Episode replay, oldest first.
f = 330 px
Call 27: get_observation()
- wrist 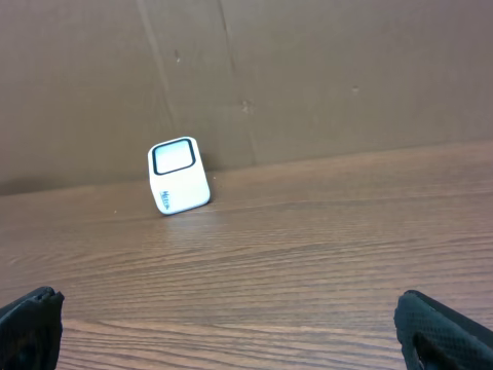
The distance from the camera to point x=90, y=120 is 703 millimetres.
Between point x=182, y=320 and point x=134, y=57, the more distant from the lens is point x=134, y=57.
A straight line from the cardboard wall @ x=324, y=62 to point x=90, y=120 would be 490 millimetres long.
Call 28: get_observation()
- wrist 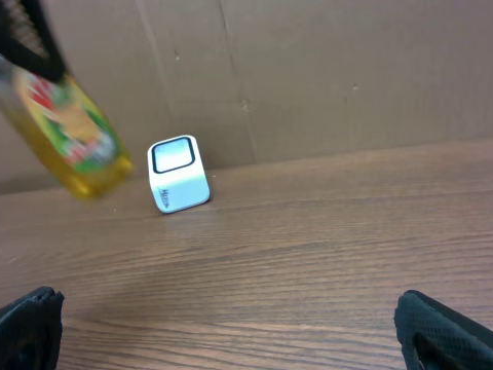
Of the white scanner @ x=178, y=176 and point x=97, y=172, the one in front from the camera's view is point x=97, y=172.
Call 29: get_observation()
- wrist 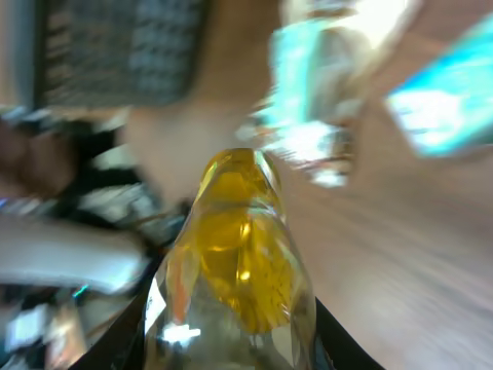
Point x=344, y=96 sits 349 millimetres from the camera.
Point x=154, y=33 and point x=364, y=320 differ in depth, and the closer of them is point x=364, y=320.
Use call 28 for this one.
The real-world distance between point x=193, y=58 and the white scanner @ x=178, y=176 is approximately 219 millimetres.
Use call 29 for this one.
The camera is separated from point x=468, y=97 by 188 millimetres.
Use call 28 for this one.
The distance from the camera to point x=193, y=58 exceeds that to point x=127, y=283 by 177 millimetres.
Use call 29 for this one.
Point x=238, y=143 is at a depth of 530 millimetres.
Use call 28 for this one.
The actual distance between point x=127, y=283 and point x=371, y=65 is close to 485 millimetres.
